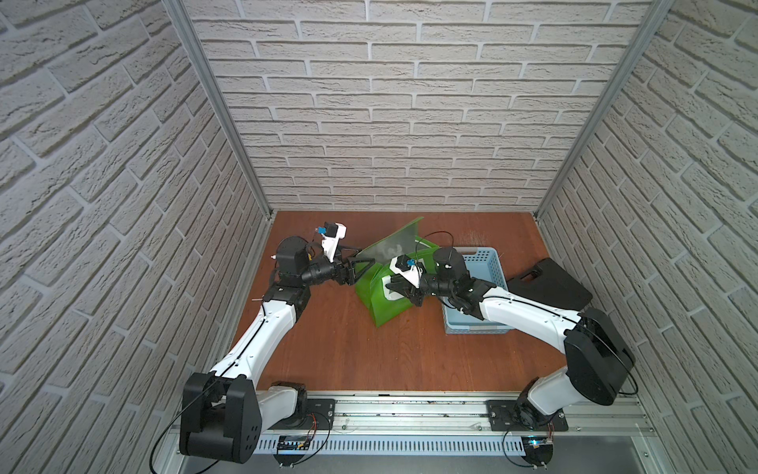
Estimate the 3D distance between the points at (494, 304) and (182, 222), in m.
0.796
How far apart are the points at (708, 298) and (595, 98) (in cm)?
63.0
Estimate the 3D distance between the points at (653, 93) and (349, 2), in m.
0.804
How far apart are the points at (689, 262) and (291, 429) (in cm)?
101.8
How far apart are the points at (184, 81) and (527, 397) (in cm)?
115.9
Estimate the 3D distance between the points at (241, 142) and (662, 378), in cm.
141.0
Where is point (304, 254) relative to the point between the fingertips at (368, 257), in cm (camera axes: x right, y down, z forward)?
-13.2, -1.2, -12.1
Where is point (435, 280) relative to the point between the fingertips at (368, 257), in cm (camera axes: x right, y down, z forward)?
17.2, 5.6, -3.3
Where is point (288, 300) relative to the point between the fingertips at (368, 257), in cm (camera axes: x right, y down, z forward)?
-14.9, 7.7, -16.7
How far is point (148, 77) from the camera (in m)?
0.640
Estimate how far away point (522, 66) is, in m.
0.821
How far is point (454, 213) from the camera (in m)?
1.226
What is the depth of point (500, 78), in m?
0.848
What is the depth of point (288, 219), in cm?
125.5
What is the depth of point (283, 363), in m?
0.844
